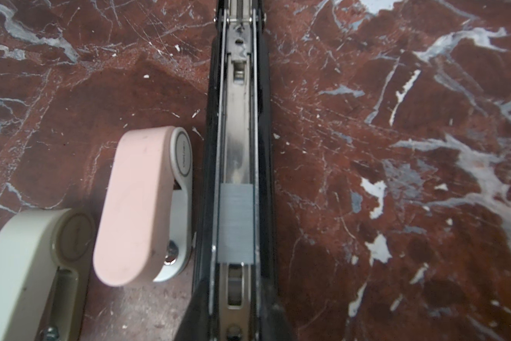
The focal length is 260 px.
Q1. Is the breadth of the small pink stapler smaller than 1.8 centimeters? Return a boolean.
A1. False

Q2. Depth reading at the small pink stapler (centimeters)? A rough figure will do.
A2. 9

